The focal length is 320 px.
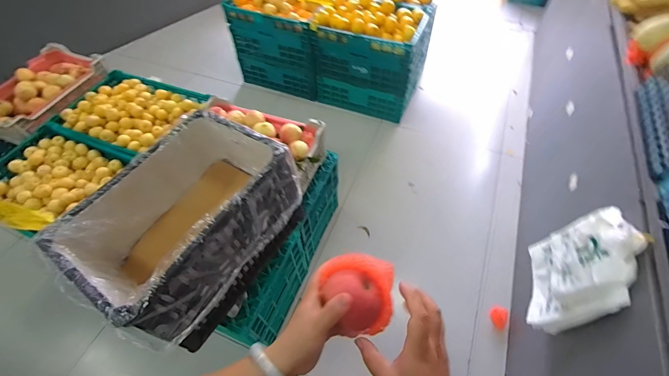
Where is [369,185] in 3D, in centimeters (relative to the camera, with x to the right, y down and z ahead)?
(18.6, -1.2, 169.7)

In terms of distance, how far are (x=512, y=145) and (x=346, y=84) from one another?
98.4 cm

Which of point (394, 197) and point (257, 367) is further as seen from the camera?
point (394, 197)

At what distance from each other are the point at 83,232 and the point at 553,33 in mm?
2295

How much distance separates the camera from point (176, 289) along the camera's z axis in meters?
0.625

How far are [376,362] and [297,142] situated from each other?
901 millimetres

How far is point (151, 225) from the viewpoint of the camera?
89.7cm

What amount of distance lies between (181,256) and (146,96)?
114.0cm

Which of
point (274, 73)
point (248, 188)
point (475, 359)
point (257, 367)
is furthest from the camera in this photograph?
point (274, 73)

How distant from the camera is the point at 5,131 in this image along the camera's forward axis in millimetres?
1405

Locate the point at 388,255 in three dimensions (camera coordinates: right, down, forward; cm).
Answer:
(25.3, 31.8, 148.9)

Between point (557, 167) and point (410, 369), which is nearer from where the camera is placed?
point (410, 369)

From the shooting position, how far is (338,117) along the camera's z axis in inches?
72.31

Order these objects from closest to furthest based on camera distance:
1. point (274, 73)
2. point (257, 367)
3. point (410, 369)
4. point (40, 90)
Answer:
point (410, 369)
point (257, 367)
point (40, 90)
point (274, 73)

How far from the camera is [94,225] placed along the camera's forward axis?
76.5 cm

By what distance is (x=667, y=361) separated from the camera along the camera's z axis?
588 millimetres

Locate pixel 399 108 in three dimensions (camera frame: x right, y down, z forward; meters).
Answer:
(0.380, -0.468, 1.858)

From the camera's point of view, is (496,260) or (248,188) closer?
(248,188)

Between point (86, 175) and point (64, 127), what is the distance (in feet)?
1.076

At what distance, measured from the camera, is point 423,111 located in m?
2.058

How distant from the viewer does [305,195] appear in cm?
121.1

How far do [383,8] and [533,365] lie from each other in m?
1.702

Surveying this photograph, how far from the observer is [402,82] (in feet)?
5.473
